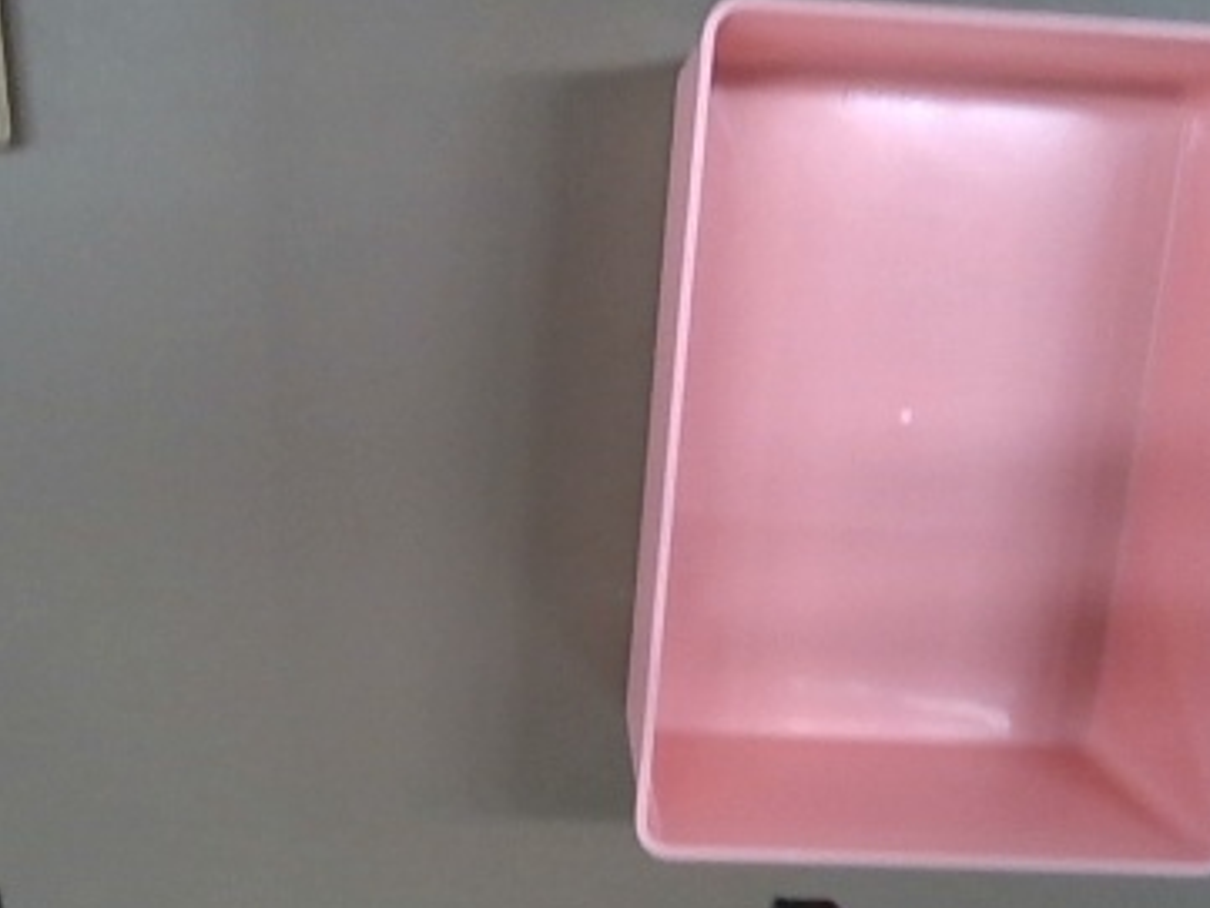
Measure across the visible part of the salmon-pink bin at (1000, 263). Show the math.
Physical size ≈ 32.2 cm
Edges: (963, 865), (1031, 13)
Size in pixels = √((1031 - 963)² + (865 - 13)²) = 855 px
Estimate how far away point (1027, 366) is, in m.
0.569
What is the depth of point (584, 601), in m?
0.585
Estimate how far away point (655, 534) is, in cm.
51.3
